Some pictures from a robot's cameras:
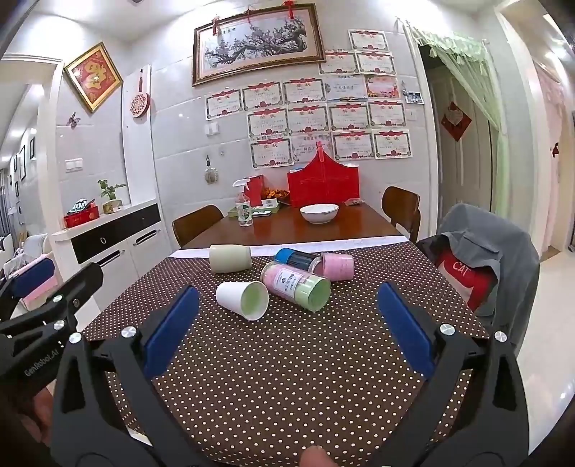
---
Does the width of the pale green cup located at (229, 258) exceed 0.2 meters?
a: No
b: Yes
a
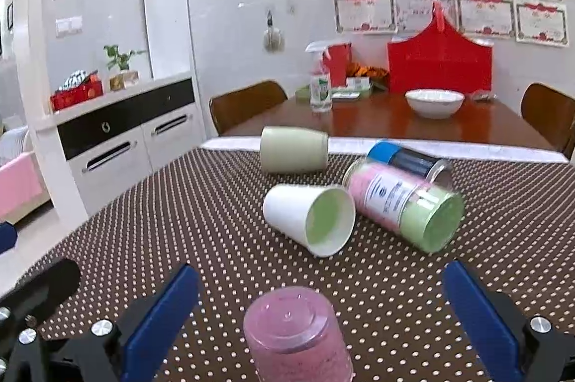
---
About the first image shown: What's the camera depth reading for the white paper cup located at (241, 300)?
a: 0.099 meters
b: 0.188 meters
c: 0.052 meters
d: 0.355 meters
d
